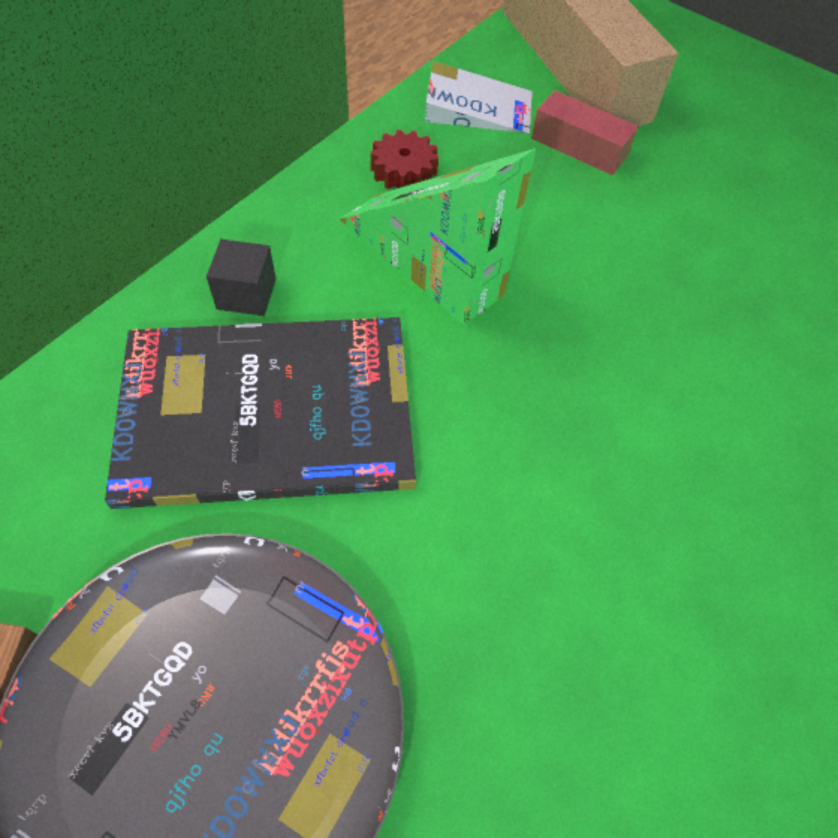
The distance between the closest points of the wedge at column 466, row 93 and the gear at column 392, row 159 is 3.6 centimeters.
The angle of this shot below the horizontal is 60 degrees.
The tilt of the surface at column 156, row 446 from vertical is 90 degrees.
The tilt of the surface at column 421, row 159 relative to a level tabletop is 1 degree.
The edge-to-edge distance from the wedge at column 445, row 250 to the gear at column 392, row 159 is 0.9 centimeters.
